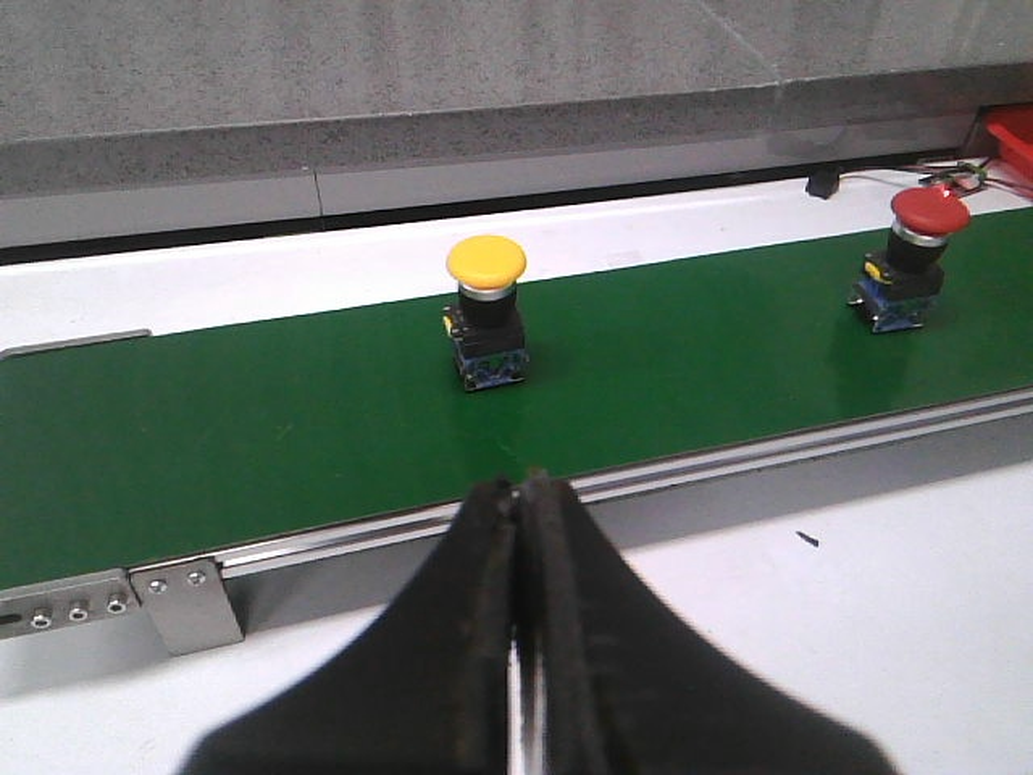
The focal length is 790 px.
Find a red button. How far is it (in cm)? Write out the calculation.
Location: (930, 210)
Endpoints: (893, 211), (967, 211)
Apparent size = 967 - 893 = 74 px
Real size ~ 3.6 cm
Depth = focal length * real size / apparent size = 790 * 3.6 / 74 = 38.4 cm
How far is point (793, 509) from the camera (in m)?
0.44
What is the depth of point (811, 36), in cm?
70.7
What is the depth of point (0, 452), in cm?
37.3
